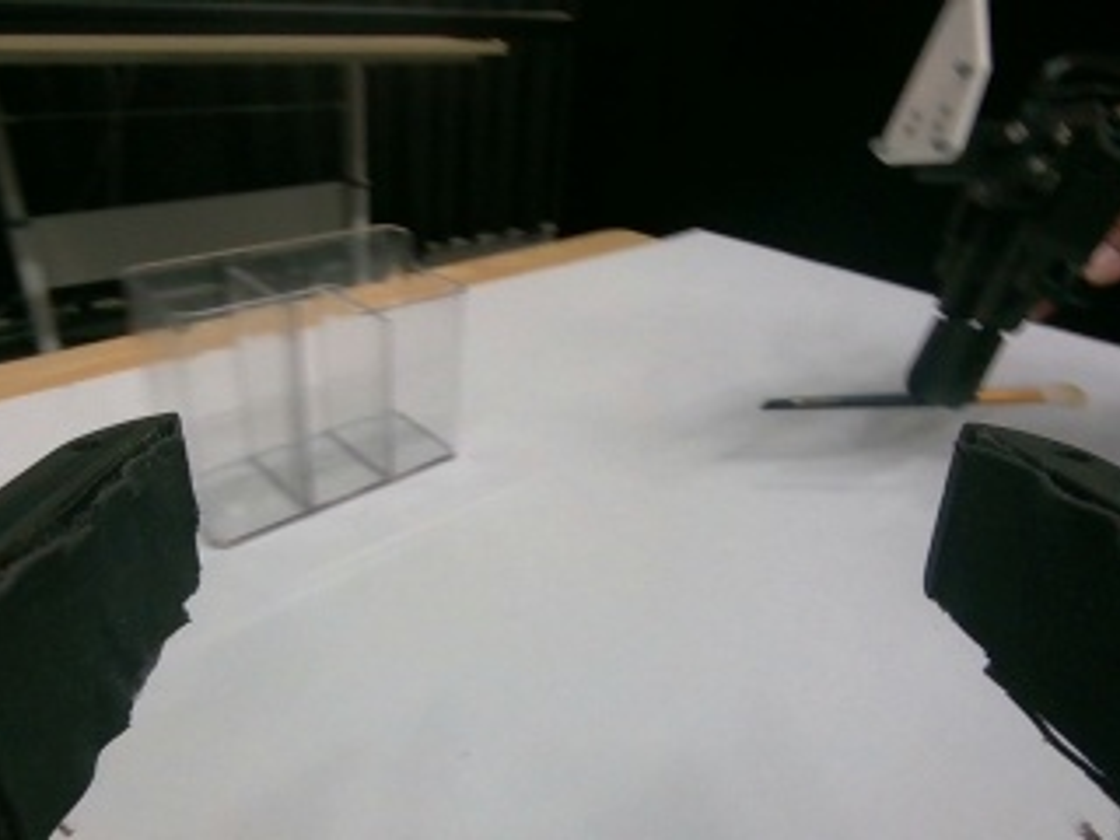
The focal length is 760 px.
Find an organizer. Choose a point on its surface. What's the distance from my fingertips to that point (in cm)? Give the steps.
Where the fingertips would meet: at (554, 471), depth ~ 11.4 cm
Organizer: at (302, 330), depth ~ 28.9 cm
Ahead = object depth - fingertip depth = 28.9 - 11.4 = 17.5 cm
Right of the fingertips ~ -8.1 cm
Down from the fingertips ~ -4.2 cm
Total distance = sqrt(ahead**2 + right**2 + down**2) = sqrt(17.5**2 + (-8.1)**2 + (-4.2)**2) = 19.7 cm
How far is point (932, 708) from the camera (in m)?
0.254
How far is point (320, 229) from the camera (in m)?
1.899
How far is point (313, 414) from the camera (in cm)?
30.9
